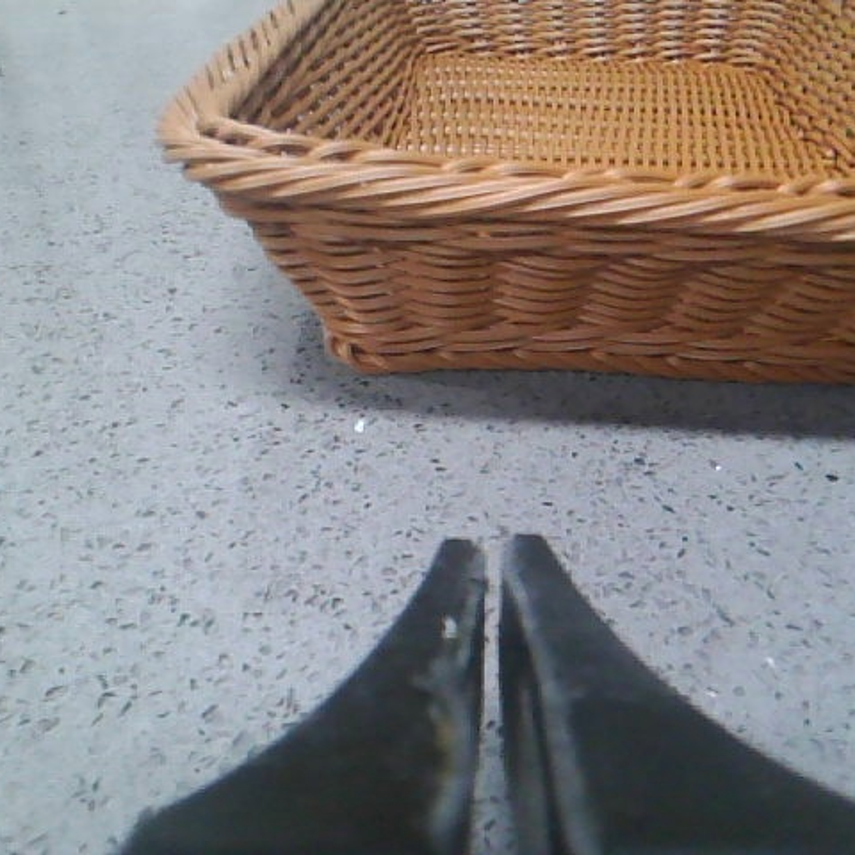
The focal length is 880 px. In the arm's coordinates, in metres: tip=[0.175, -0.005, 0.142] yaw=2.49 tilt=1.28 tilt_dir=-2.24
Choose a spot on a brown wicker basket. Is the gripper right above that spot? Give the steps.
Brown wicker basket: pixel (633, 234)
Spot straight below the gripper: (464, 807)
Error right in the picture ≈ 0.029 m
Error up in the picture ≈ 0.094 m
Picture right, in the arm's axes = (cos(yaw), sin(yaw)) = (cos(2.49), sin(2.49)) = (-0.795, 0.606)
Picture up, in the arm's axes = (-sin(yaw), cos(yaw)) = (-0.606, -0.795)
Move = error right × picture right + error up × picture up = 0.029 × (-0.795, 0.606) + 0.094 × (-0.606, -0.795) = (-0.080, -0.057) m
Target = tip + move = (0.175, -0.005) + (-0.080, -0.057) = (0.095, -0.062) m
Length of the move = √((-0.080)² + (-0.057)²) = 0.098 m
Lined up (within 0.02 m)? 0.098 ≥ 0.02, so no
